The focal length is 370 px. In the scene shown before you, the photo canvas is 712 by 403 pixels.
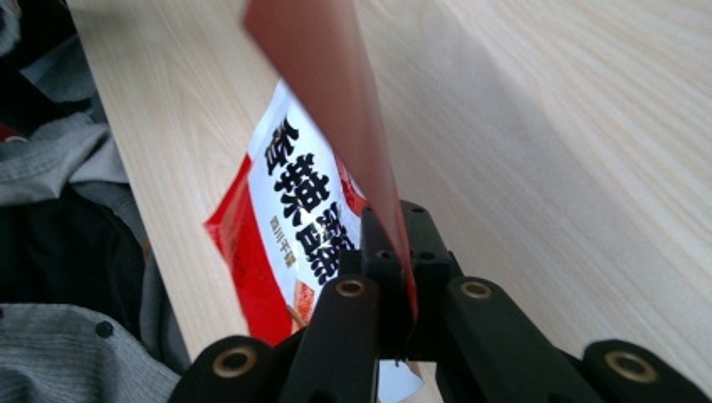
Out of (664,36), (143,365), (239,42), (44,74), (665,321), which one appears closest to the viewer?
(665,321)

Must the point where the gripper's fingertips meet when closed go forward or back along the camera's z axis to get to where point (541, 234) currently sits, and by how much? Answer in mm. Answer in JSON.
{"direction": "forward", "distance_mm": 75}

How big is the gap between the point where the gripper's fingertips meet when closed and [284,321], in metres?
0.11

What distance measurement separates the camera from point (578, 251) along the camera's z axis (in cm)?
18.1

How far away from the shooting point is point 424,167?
214 millimetres

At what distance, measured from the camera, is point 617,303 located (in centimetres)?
17.1

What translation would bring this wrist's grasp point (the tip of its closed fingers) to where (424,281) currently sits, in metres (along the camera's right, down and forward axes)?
(0.005, 0.010, -0.037)

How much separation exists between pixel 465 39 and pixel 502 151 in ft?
0.26

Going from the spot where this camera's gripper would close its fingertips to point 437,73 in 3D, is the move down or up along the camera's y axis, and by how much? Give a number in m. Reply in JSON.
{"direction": "up", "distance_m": 0.087}

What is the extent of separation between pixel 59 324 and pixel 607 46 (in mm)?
451

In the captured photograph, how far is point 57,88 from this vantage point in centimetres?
132.2

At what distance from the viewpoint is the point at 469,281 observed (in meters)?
0.07

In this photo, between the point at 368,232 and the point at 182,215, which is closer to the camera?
the point at 368,232

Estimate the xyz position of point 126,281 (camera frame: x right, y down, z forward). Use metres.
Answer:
(-0.219, 0.077, 0.347)

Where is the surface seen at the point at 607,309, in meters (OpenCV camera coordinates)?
(0.119, 0.051, 0.171)

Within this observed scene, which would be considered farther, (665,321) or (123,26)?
(123,26)

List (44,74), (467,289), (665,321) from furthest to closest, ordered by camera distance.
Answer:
1. (44,74)
2. (665,321)
3. (467,289)

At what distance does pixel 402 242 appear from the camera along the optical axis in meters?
0.08

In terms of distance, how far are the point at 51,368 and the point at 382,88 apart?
1.143ft

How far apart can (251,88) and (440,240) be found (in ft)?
0.74

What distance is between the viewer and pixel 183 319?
0.23m

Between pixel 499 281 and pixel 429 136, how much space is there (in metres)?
0.09

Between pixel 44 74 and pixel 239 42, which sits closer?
pixel 239 42

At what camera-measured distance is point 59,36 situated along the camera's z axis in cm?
115.7

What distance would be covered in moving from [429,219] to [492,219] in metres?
0.12

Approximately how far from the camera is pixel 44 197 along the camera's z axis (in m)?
0.37

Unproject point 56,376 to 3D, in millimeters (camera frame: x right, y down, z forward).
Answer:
(-247, 145, 299)
